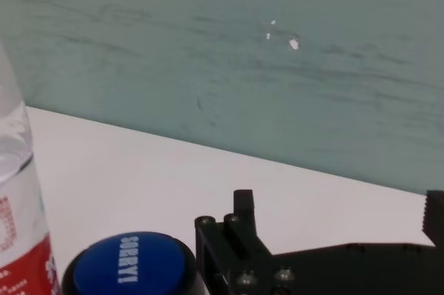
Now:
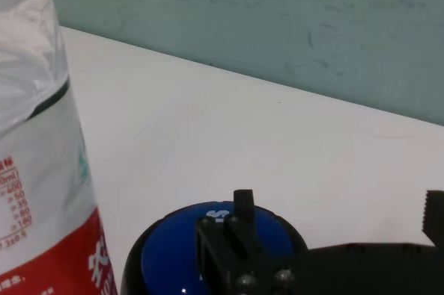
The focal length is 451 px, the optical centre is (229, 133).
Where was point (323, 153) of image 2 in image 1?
[211, 192]
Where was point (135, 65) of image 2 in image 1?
[49, 128]
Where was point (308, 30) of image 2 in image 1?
[198, 96]
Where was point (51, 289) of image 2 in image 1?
[25, 281]
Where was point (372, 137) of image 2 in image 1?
[248, 178]
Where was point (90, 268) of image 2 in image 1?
[46, 269]
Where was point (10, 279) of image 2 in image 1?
[2, 272]
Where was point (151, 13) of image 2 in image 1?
[63, 82]
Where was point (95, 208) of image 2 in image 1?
[48, 232]
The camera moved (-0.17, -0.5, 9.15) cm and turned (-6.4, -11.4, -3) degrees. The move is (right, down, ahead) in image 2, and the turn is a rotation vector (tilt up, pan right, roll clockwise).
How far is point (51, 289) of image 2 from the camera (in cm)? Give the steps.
Match in image 1: (25, 281)
Lens distortion: small
Corrected for the turn = (25, 281) rotated by (6.4, 11.4, 3) degrees = (124, 212)
Disparity in y = 212 - 289 = -77 px
Pixels from centre = 212 - 133 = 79 px
Depth = (focal length * move down - pixels from centre * move ahead) / disparity = (451 * (-0.5) - 79 * 9.15) / (-77) = (-225.5 - 722.85) / (-77) = -948.35 / (-77) = 12.3 cm
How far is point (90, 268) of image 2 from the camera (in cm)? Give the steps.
Match in image 1: (46, 269)
Lens distortion: small
Corrected for the turn = (46, 269) rotated by (6.4, 11.4, 3) degrees = (142, 203)
Disparity in y = 203 - 268 = -65 px
Pixels from centre = 203 - 133 = 70 px
Depth = (focal length * move down - pixels from centre * move ahead) / disparity = (451 * (-0.5) - 70 * 9.15) / (-65) = (-225.5 - 640.5) / (-65) = -866 / (-65) = 13.3 cm
